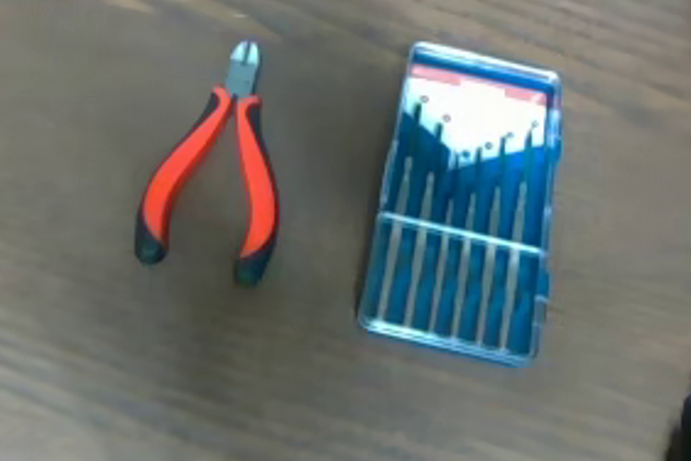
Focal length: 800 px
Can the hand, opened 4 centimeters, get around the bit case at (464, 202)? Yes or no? no
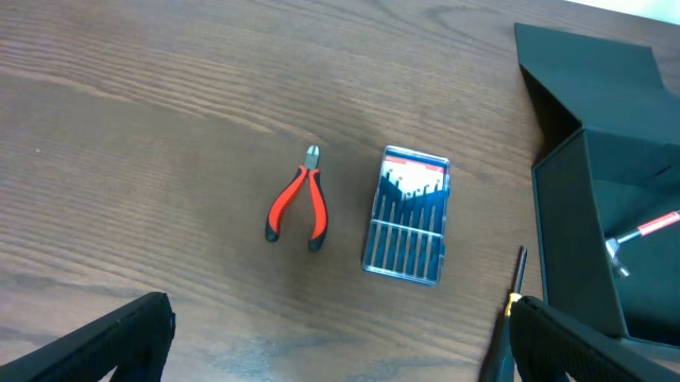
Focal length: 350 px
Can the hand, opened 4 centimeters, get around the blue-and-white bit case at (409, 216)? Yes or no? no
